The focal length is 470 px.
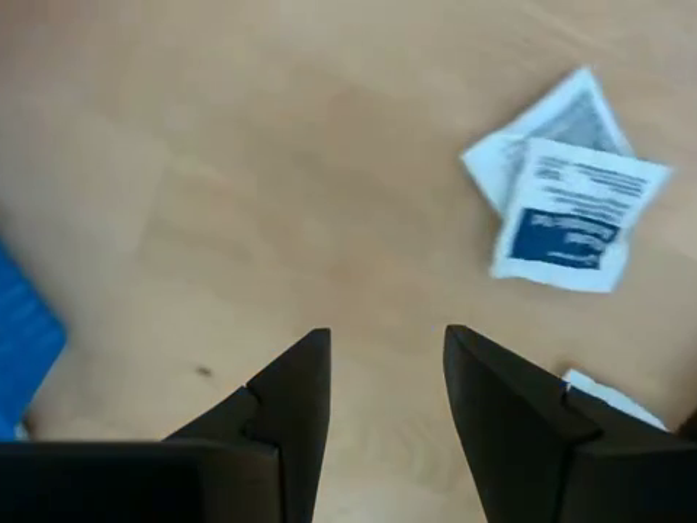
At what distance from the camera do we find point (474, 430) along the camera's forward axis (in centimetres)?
8.7

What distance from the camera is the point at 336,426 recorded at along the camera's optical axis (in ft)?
0.68

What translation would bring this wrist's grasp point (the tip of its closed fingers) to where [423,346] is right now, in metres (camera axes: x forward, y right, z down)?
(0.083, 0.022, 0.015)

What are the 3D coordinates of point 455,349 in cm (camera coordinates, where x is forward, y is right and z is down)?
(9.6, 2.2, 1.8)

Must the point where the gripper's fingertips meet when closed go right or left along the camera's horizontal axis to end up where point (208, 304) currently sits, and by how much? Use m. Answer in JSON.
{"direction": "left", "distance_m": 0.065}

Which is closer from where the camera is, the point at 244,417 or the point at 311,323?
the point at 244,417

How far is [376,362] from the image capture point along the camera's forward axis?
0.20 metres

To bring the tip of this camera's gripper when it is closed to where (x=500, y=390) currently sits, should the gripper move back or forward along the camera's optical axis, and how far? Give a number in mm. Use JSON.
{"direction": "back", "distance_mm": 34}

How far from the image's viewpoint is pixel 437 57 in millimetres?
155

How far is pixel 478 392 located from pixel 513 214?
0.10m

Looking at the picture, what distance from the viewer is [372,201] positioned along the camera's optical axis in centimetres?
17.2

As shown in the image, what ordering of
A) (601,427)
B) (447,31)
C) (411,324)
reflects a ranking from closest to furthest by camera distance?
(601,427) → (447,31) → (411,324)

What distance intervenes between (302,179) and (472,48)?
0.07 metres

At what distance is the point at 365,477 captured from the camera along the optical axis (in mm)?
216

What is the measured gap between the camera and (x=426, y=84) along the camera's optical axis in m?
0.16

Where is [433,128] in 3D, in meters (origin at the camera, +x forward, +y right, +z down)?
(0.163, 0.029, -0.046)

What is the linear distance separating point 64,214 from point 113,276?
30mm

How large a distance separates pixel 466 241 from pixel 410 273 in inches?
0.96

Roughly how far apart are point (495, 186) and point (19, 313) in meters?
0.18

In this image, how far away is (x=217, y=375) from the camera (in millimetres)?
200

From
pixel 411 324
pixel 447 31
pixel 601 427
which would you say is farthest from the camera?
pixel 411 324

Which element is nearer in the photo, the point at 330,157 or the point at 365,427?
the point at 330,157

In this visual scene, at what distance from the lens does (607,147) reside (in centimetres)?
16.2

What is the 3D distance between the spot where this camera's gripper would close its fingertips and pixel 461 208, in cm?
8.1

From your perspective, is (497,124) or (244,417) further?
(497,124)

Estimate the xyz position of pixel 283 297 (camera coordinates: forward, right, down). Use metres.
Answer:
(0.187, -0.026, 0.014)

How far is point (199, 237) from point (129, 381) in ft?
0.25
